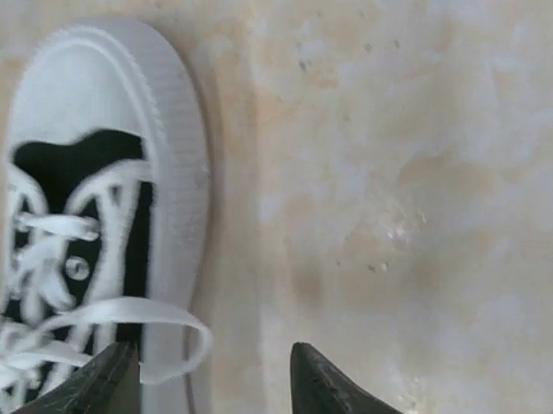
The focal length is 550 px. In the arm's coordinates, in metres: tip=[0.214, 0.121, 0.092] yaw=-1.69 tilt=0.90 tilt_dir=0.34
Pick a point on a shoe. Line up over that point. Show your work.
Shoe: at (107, 139)
Spot straight below the gripper: (314, 311)
Gap right in the image ≈ -0.064 m
Gap up in the image ≈ 0.066 m
Image right, in the arm's axes = (cos(yaw), sin(yaw)) = (cos(-1.69), sin(-1.69)) = (-0.119, -0.993)
Image up, in the arm's axes = (-sin(yaw), cos(yaw)) = (0.993, -0.119)
Move = gap right × image right + gap up × image up = -0.064 × (-0.119, -0.993) + 0.066 × (0.993, -0.119) = (0.073, 0.056) m
New position = tip + move = (0.214, 0.121) + (0.073, 0.056) = (0.287, 0.177) m
Distance to move = √(0.073² + 0.056²) = 0.092 m
Lined up to begin with (within 0.02 m)? 0.092 ≥ 0.02, so no
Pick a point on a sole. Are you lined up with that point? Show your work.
Sole: at (144, 57)
Spot straight below the gripper: (314, 311)
Gap right in the image ≈ -0.052 m
Gap up in the image ≈ 0.095 m
Image right, in the arm's axes = (cos(yaw), sin(yaw)) = (cos(-1.69), sin(-1.69)) = (-0.119, -0.993)
Image up, in the arm's axes = (-sin(yaw), cos(yaw)) = (0.993, -0.119)
Move = gap right × image right + gap up × image up = -0.052 × (-0.119, -0.993) + 0.095 × (0.993, -0.119) = (0.101, 0.040) m
New position = tip + move = (0.214, 0.121) + (0.101, 0.040) = (0.315, 0.161) m
Distance to move = √(0.101² + 0.040²) = 0.109 m
Lined up (within 0.02 m)? 0.109 ≥ 0.02, so no
